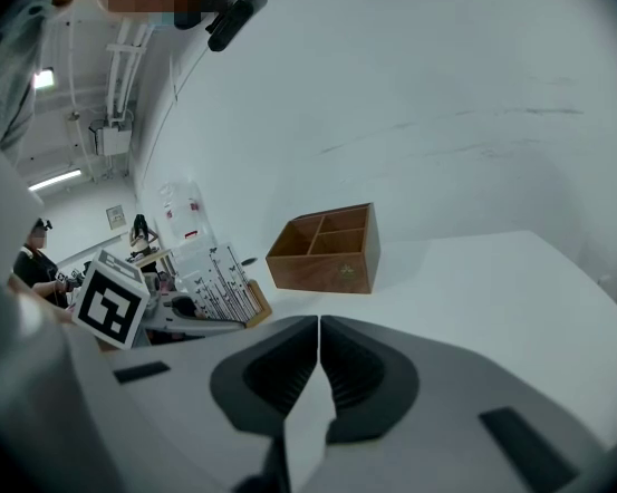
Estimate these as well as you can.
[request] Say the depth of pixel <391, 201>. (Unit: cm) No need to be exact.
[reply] Roughly 53cm from the viewpoint.
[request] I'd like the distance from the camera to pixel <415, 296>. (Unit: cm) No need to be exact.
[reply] About 22cm.
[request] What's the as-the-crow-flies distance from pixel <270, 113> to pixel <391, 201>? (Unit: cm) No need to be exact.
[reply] About 64cm apart.
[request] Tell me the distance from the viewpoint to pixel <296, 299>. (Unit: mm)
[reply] Roughly 300mm.
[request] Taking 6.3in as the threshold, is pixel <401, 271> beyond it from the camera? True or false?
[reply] True.
